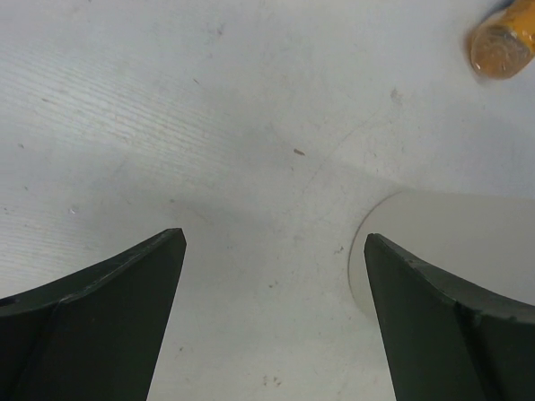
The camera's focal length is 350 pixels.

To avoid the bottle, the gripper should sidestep left.
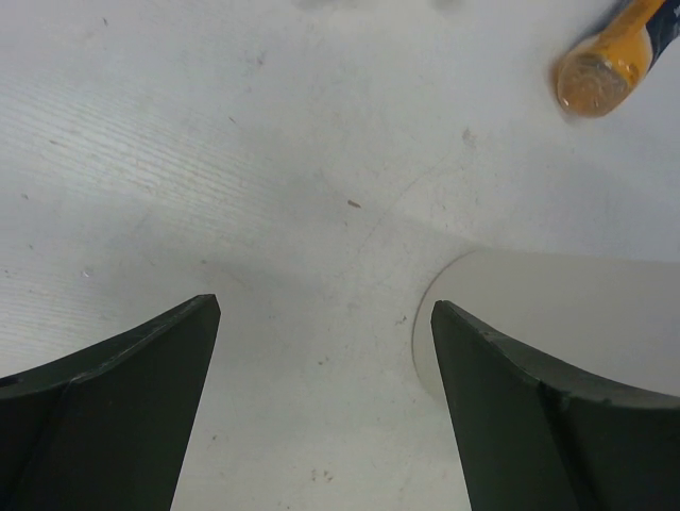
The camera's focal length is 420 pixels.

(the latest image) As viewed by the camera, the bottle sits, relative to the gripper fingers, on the right.
